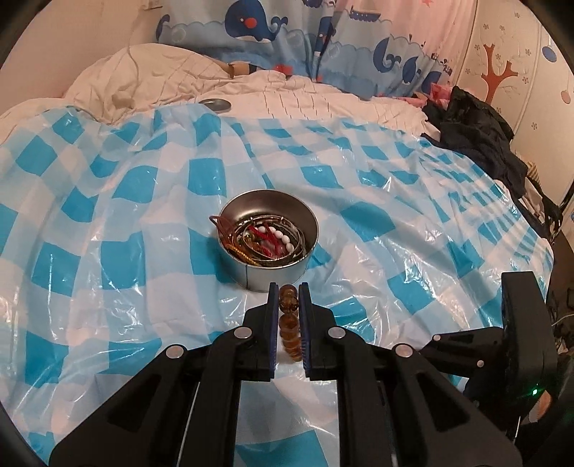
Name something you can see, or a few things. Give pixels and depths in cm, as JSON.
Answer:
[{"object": "round metal lid", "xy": [216, 104], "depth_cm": 53.8}, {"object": "blue-and-white checked plastic sheet", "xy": [126, 216], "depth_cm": 19.9}, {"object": "pillow", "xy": [144, 68], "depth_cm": 47.1}]

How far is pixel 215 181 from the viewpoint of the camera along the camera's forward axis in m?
0.27

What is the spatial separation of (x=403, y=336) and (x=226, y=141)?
338 mm

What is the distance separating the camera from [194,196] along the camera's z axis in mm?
241

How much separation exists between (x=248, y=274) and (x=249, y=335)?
0.12 meters

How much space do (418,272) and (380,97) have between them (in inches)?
40.42

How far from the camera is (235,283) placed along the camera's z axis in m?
0.21

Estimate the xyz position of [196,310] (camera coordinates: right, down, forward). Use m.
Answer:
(-0.071, 0.061, 0.160)

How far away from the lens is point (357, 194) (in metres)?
0.31

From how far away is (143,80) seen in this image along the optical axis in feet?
1.58

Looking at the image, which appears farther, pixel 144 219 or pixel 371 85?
pixel 371 85

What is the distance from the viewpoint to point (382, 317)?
20.0 centimetres

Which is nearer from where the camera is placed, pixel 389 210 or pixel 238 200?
pixel 238 200

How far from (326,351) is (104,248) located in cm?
22.3

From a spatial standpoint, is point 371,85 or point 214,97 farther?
point 371,85

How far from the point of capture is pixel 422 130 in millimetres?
768

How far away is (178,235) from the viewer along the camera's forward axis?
20.1cm

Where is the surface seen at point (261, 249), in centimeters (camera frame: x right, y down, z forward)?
(-2.4, 1.4, 21.7)
